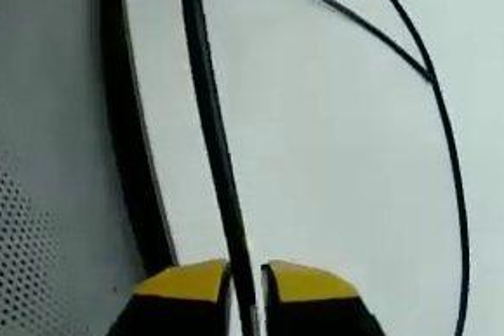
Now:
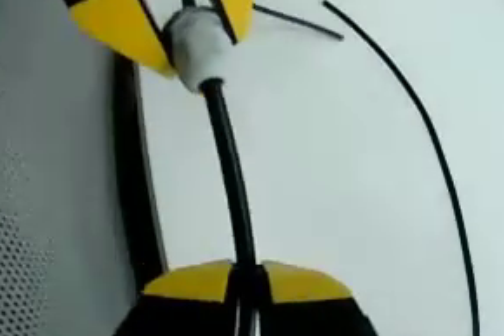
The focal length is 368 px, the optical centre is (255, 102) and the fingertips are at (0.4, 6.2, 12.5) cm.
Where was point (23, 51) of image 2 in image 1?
[8, 10]
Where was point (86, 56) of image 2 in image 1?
[71, 14]
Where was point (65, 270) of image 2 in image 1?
[67, 233]
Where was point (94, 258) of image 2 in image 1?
[94, 217]
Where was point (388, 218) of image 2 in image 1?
[385, 163]
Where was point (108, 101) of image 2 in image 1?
[98, 70]
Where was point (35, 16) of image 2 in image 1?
out of view
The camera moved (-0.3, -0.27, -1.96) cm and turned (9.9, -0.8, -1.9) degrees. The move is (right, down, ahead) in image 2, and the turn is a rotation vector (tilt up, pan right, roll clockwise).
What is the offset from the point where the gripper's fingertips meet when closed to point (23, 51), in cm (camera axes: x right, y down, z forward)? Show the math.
Same point in image 1: (8, 10)
Lens distortion: too large to triangulate
Estimated depth ≈ 24.3 cm
Right of the camera ≈ -18.0 cm
Down from the camera ≈ -3.9 cm
Offset = (right, down, depth) - fingertips = (-18.0, -3.9, 24.3) - (0.4, 6.2, 12.5) = (-18.4, -10.1, 11.8) cm
Is that point where the fingertips would close? no
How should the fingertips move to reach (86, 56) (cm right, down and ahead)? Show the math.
Same point in image 1: (71, 14)
Lens distortion: too large to triangulate
Estimated depth ≈ 26.7 cm
Right of the camera ≈ -13.4 cm
Down from the camera ≈ -3.6 cm
Offset = (right, down, depth) - fingertips = (-13.4, -3.6, 26.7) - (0.4, 6.2, 12.5) = (-13.8, -9.8, 14.2) cm
Is that point where the fingertips would close? no
